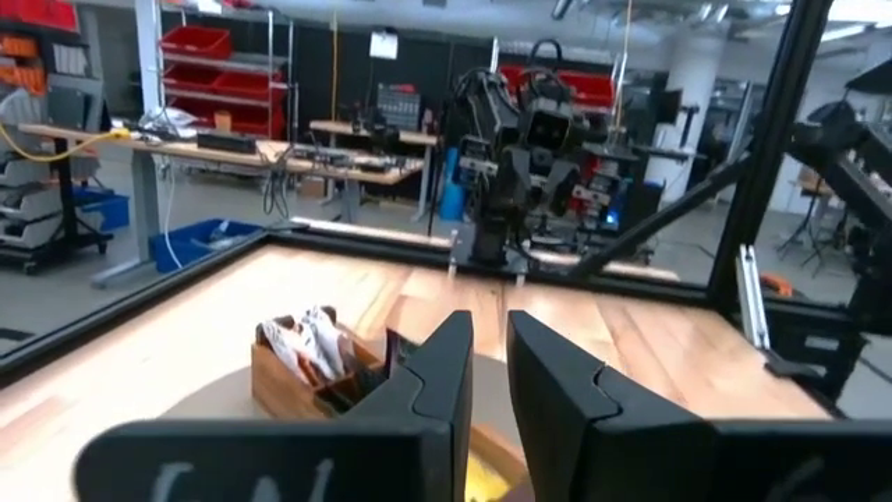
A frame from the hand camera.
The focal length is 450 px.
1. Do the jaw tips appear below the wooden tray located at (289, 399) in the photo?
No.
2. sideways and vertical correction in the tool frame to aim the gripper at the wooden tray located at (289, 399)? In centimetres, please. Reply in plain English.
The sideways and vertical offset from the gripper's axis to the wooden tray located at (289, 399) is 12.5cm left and 15.1cm down.
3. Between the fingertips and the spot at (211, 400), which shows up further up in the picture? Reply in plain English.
The fingertips are further up in the picture.
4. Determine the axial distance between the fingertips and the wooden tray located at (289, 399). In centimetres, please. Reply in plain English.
In the pointing direction, the distance still to close between the jaws and the wooden tray located at (289, 399) is 16.9cm.
